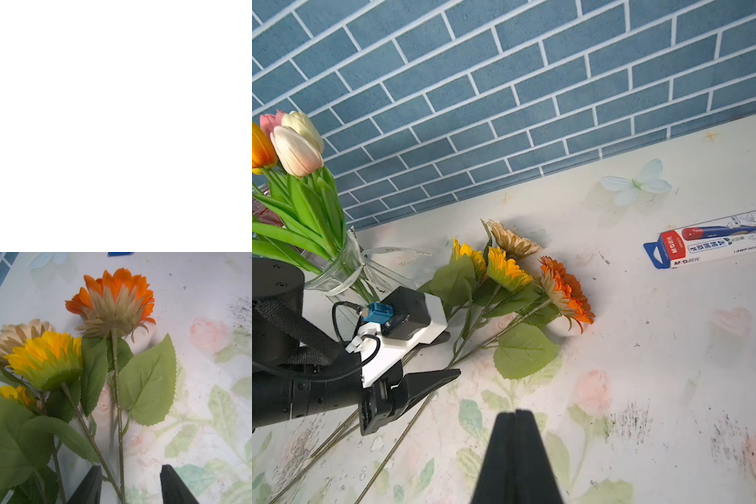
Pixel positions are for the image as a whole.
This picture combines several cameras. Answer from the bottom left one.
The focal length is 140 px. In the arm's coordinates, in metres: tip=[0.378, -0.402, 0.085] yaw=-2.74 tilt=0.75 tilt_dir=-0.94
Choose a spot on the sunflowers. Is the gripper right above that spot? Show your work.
Sunflowers: at (115, 302)
Spot straight below the gripper: (143, 450)
Error right in the picture ≈ -0.012 m
Error up in the picture ≈ 0.119 m
Picture right, in the arm's axes = (cos(yaw), sin(yaw)) = (cos(-2.74), sin(-2.74)) = (-0.920, -0.391)
Picture up, in the arm's axes = (-sin(yaw), cos(yaw)) = (0.391, -0.920)
Move = error right * picture right + error up * picture up = -0.012 * (-0.920, -0.391) + 0.119 * (0.391, -0.920) = (0.058, -0.105) m
Goal = tip + move = (0.378, -0.402) + (0.058, -0.105) = (0.436, -0.507) m
Length of the move = sqrt(0.058^2 + (-0.105)^2) = 0.120 m
Lined up (within 0.02 m)? 0.120 >= 0.02, so no
